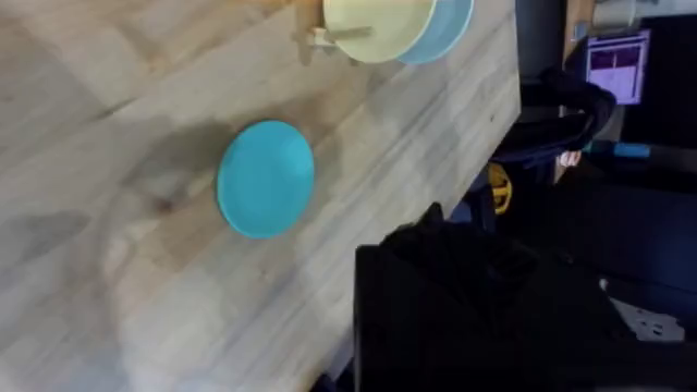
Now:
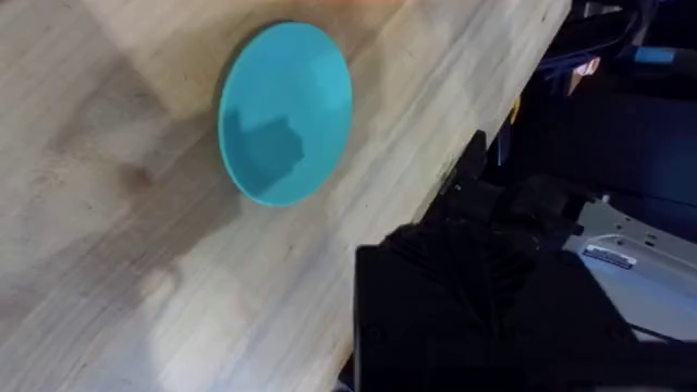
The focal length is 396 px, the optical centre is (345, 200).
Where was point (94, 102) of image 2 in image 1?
[148, 160]
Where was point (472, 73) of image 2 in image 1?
[423, 157]
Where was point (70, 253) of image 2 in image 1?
[120, 247]
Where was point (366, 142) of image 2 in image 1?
[328, 201]
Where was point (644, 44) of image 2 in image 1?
[621, 140]
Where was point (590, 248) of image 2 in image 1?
hidden
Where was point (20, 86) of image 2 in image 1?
[113, 150]
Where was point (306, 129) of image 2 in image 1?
[279, 187]
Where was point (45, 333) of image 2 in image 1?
[96, 297]
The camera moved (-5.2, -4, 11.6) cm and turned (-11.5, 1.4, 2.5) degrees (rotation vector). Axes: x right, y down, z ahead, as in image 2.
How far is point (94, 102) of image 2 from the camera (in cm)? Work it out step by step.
Same point in image 1: (148, 160)
Lens distortion: small
With the camera's turn undone = (148, 160) rotated by (11.5, -1.4, -2.5) degrees = (124, 85)
Shift in x = 124 - 94 = 30 px
Pixels from centre = 124 - 345 = -221 px
Depth = (focal length · move right - pixels from centre · move ahead) / shift = (396 · (-5.2) - (-221) · 11.6) / 30 = (-2059.2 - (-2563.6)) / 30 = 504.4 / 30 = 16.8 cm
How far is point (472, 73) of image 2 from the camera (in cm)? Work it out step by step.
Same point in image 1: (423, 157)
Lens distortion: small
With the camera's turn undone = (423, 157) rotated by (11.5, -1.4, -2.5) degrees = (412, 71)
Shift in x = 412 - 472 = -60 px
Pixels from centre = 412 - 345 = 67 px
Depth = (focal length · move right - pixels from centre · move ahead) / shift = (396 · (-5.2) - 67 · 11.6) / (-60) = (-2059.2 - 777.2) / (-60) = -2836.4 / (-60) = 47.3 cm
